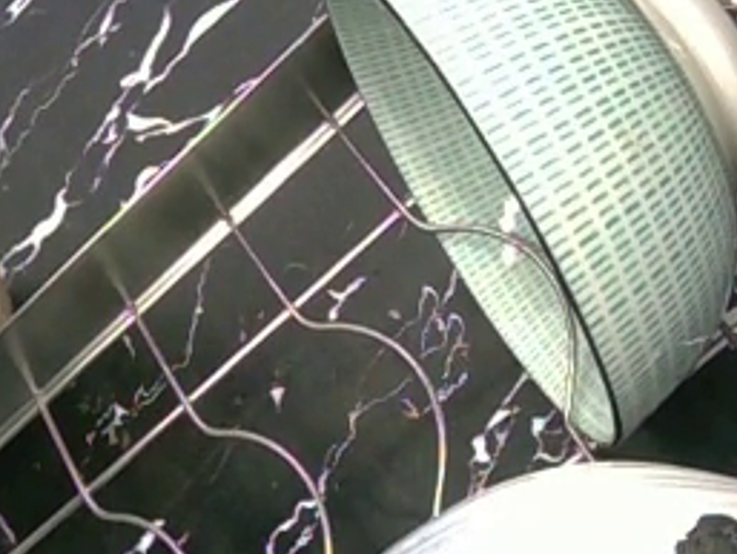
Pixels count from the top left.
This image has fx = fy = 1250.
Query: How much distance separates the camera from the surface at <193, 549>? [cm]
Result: 36.2 centimeters
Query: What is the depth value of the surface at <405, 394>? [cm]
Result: 34.7 centimeters
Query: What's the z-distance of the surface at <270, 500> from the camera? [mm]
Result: 355 millimeters
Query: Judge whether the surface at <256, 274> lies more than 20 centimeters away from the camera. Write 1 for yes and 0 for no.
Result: 1
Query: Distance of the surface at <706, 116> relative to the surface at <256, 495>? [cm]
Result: 19.4 centimeters
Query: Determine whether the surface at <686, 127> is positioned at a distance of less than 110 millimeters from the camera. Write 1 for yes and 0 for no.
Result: 0
